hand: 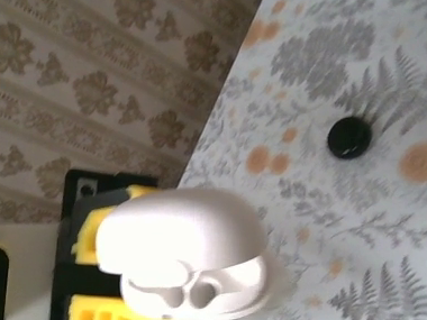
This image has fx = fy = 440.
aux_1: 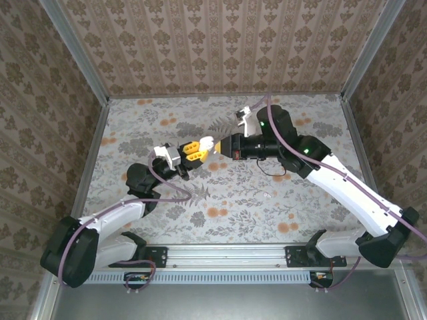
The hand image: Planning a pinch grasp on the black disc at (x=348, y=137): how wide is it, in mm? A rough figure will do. 46
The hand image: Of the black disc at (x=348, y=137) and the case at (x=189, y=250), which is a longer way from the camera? black disc
